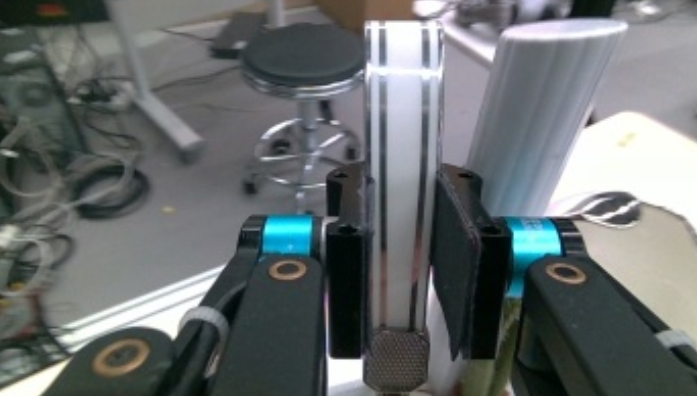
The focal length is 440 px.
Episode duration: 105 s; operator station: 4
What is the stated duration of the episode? 105 s
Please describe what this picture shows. A black robotic gripper with blue accents holds an upright white and silver object in a room with a wheeled stool and tangled cables on the floor.
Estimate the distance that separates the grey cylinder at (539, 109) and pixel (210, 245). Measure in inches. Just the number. 47.1
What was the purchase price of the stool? The photo cannot show that.
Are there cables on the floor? Yes, there are.
